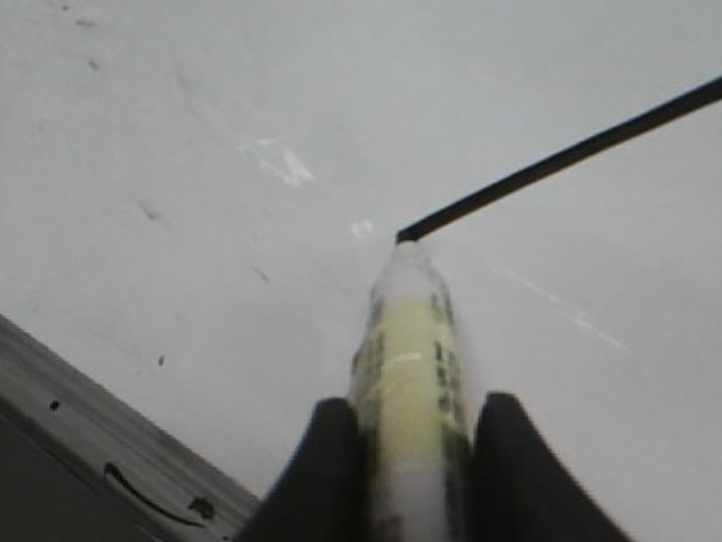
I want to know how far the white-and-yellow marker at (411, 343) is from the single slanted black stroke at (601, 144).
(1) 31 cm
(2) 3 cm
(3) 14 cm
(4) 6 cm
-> 4
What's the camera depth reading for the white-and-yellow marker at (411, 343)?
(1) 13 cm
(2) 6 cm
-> 1
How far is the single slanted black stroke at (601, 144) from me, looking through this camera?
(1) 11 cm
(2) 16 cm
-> 2
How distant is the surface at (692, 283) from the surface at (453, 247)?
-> 5 cm.
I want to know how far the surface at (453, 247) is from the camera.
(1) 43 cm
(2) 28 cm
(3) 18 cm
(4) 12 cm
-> 3
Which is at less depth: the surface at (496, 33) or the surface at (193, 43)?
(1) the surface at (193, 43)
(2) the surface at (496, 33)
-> 2
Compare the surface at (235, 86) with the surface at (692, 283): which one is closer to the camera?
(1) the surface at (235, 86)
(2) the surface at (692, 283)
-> 2
